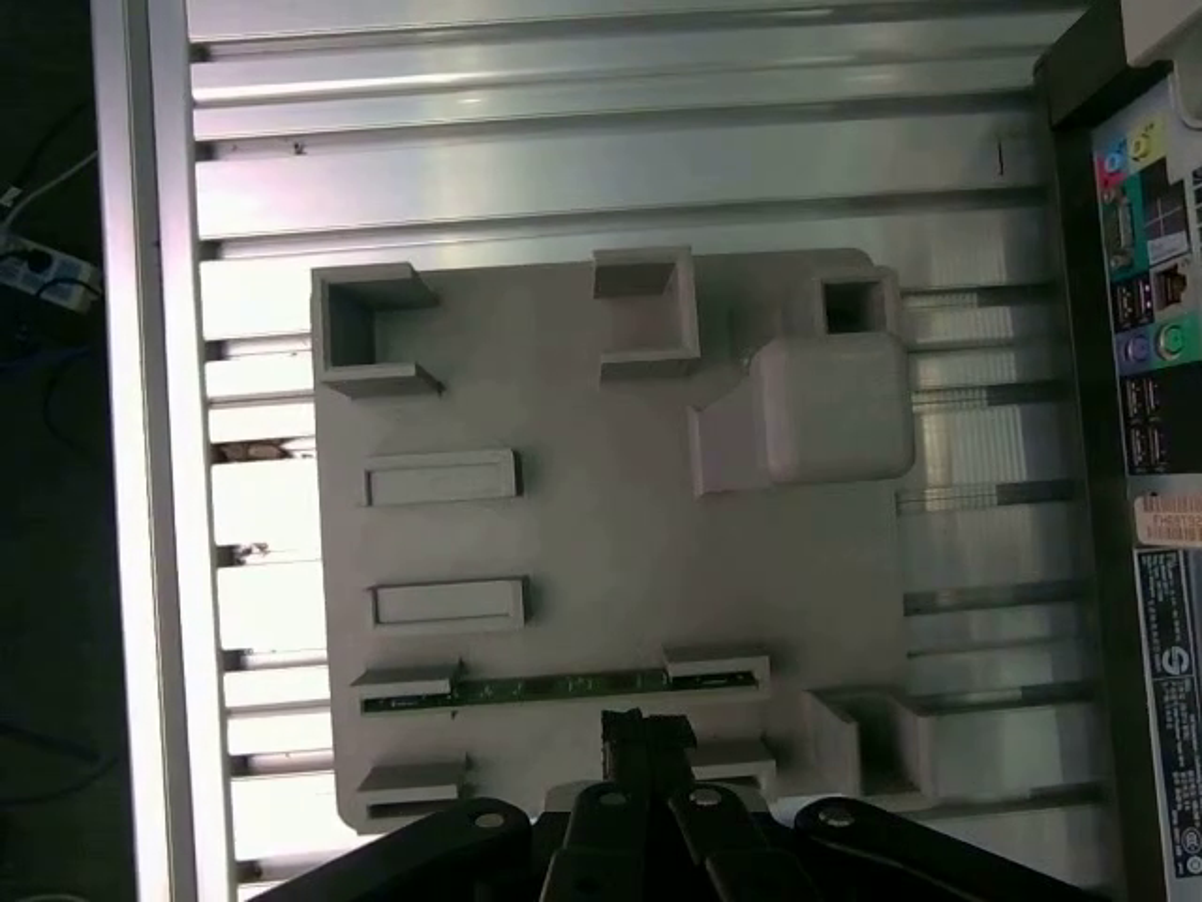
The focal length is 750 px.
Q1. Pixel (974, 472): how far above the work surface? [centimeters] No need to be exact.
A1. approximately 0 centimetres

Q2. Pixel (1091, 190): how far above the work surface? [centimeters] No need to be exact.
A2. approximately 2 centimetres

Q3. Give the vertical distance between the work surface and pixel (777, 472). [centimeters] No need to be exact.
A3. approximately 14 centimetres

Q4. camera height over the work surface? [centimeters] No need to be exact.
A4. approximately 29 centimetres

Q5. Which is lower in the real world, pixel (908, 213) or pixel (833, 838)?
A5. pixel (908, 213)

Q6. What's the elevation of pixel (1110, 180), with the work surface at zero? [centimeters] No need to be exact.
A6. approximately 3 centimetres

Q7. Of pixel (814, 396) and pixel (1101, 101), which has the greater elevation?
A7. pixel (814, 396)

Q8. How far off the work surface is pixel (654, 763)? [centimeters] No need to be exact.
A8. approximately 15 centimetres

